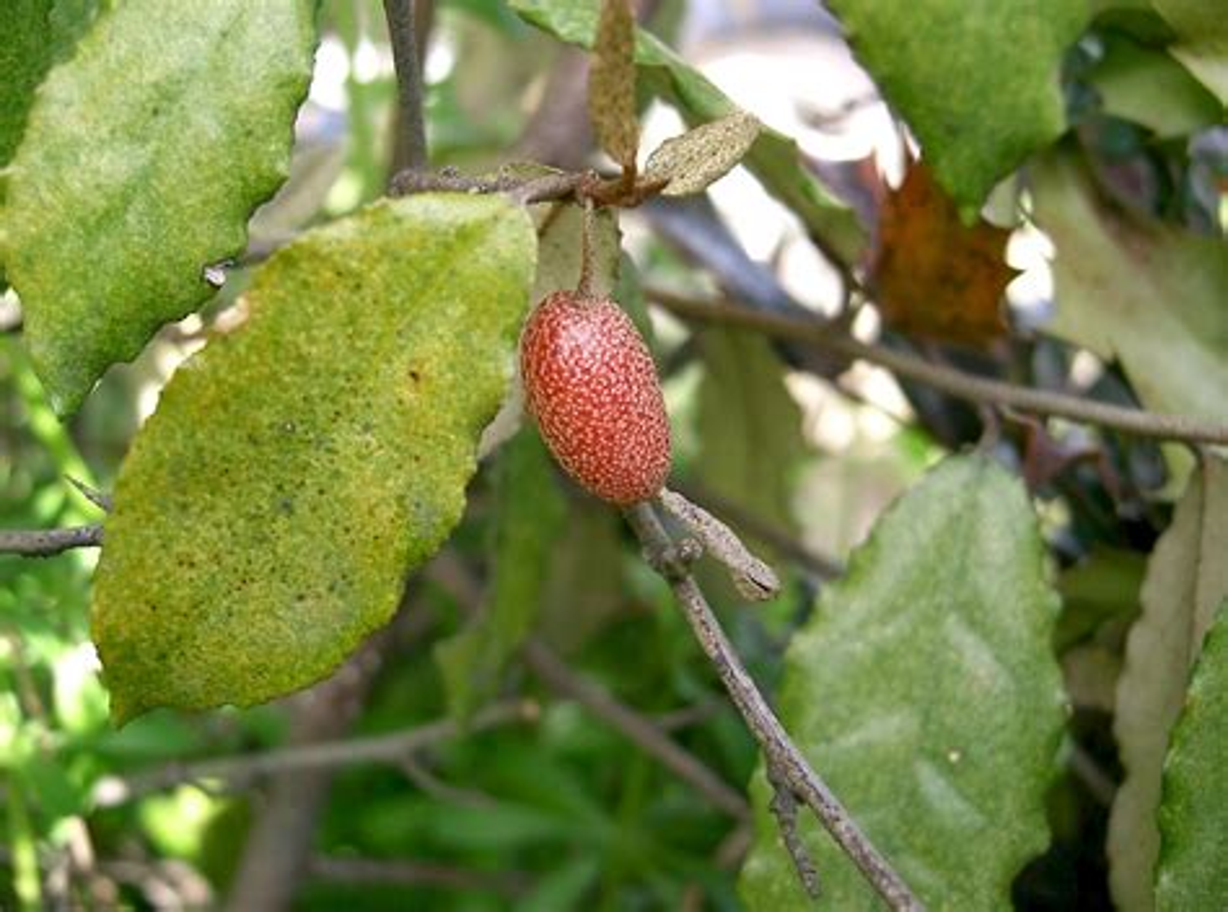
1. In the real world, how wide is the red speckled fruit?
1.0 centimetres
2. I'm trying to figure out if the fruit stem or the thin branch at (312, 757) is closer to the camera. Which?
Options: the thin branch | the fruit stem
the fruit stem
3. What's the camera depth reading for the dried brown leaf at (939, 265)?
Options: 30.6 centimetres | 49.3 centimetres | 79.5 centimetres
30.6 centimetres
